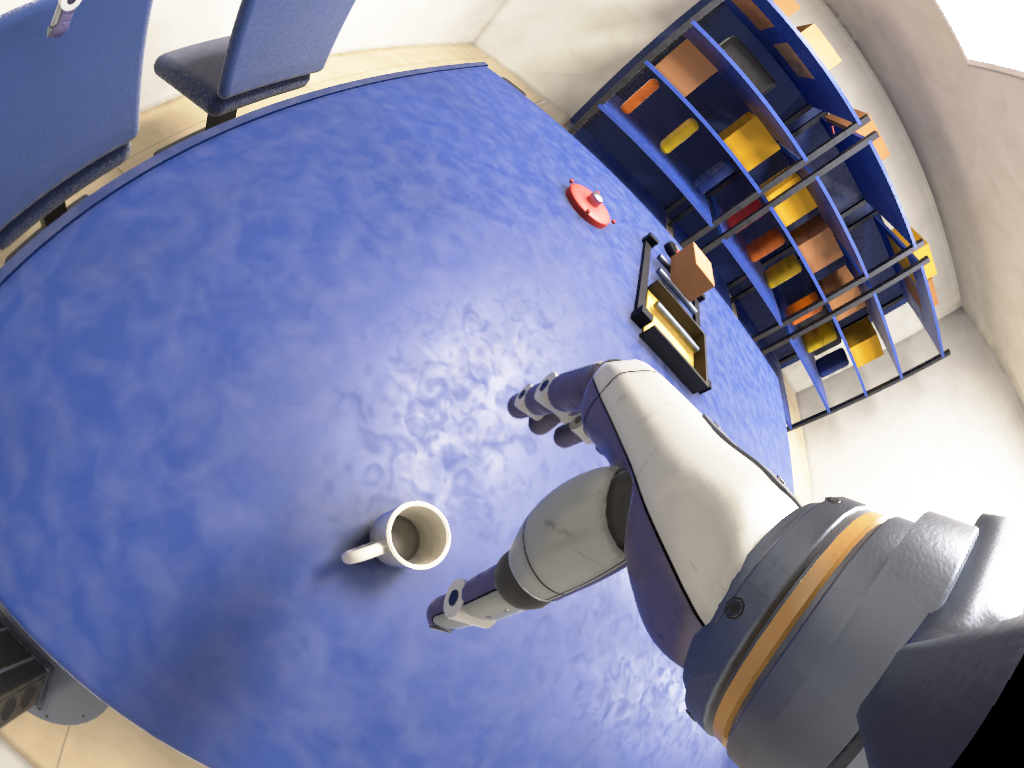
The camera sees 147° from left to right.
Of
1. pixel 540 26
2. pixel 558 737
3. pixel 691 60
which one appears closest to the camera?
pixel 558 737

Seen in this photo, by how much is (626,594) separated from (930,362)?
4878mm

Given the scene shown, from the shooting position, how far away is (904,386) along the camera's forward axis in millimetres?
3503

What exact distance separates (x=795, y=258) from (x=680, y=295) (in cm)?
343.1

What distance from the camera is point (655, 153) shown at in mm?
2728

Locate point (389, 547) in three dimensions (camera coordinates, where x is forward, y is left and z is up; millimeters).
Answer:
(296, 100, -133)

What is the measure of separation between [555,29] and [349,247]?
14.690 feet

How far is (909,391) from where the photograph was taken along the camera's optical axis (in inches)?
133.82

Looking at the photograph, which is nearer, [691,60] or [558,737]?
[558,737]

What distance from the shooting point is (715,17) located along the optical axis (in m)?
2.309

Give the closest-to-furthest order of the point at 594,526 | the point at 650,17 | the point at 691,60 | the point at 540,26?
1. the point at 594,526
2. the point at 691,60
3. the point at 650,17
4. the point at 540,26

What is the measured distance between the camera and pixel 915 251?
7.510 feet

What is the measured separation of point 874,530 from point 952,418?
19.240ft

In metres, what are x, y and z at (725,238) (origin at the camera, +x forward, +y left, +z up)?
(2.879, -1.804, 1.230)

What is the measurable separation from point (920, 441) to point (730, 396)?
477.8cm

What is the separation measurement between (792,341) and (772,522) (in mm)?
4227

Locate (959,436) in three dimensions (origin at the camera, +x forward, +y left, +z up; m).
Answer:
(2.466, -5.212, -0.612)

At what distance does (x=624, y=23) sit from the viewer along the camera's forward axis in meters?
2.779

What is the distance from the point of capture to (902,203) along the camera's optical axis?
8.947ft

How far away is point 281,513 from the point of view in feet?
0.998

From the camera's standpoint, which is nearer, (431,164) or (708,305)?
(431,164)

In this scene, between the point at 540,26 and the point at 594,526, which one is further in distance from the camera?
the point at 540,26

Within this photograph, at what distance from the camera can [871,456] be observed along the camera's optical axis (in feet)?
11.599
